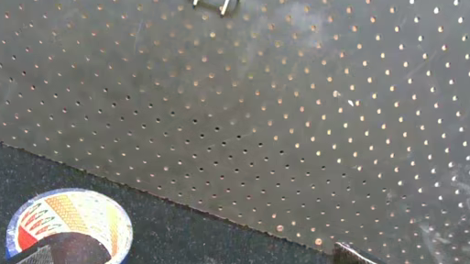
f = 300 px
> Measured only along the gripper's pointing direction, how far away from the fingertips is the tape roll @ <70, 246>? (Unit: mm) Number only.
123
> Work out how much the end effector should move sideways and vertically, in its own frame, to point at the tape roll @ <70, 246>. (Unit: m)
0.113 to the left, then 0.124 down
